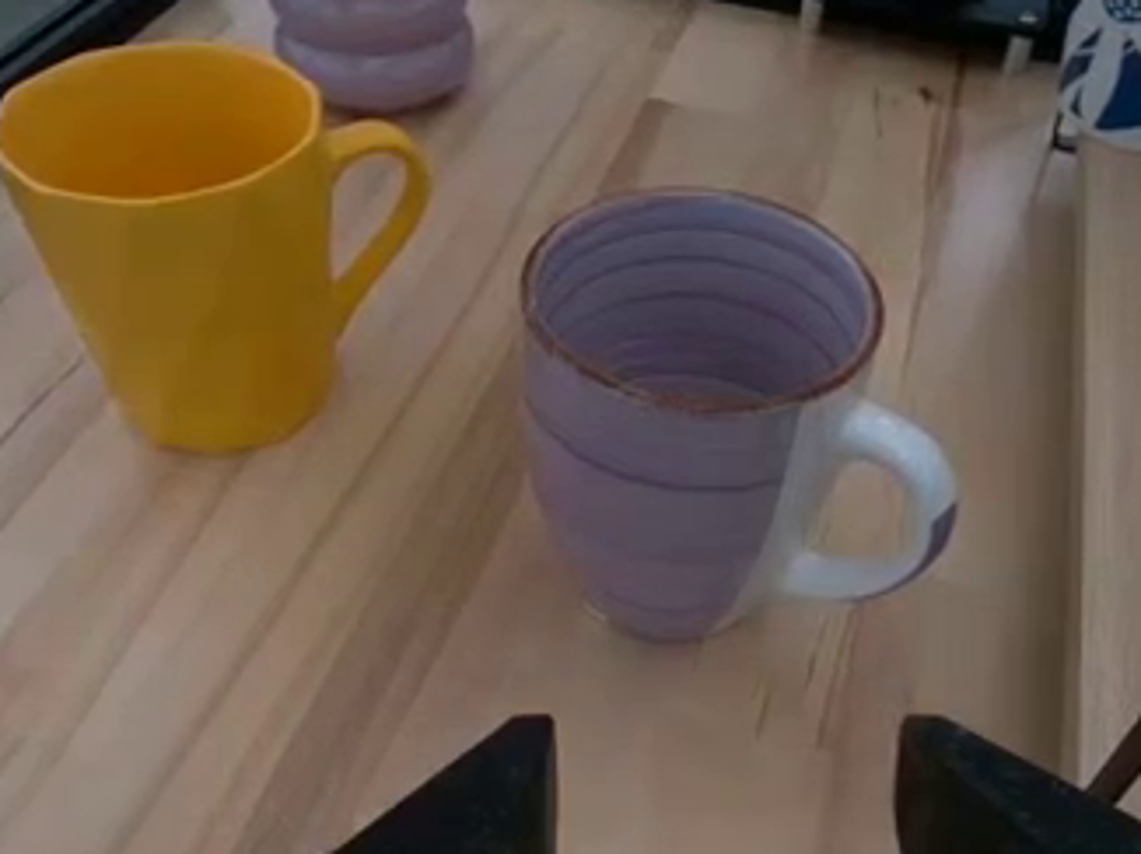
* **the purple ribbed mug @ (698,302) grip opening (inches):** 3
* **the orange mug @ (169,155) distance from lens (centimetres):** 35
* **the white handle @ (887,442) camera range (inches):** 10
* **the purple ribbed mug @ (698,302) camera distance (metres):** 0.31
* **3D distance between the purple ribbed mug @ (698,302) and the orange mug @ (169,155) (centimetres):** 18
